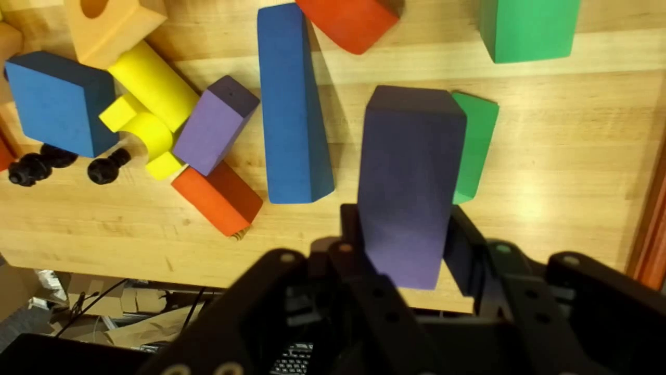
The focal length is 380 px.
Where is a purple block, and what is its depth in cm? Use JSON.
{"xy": [411, 166], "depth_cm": 14.3}
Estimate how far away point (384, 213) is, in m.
0.15
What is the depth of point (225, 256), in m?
0.46
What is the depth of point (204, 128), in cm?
31.3
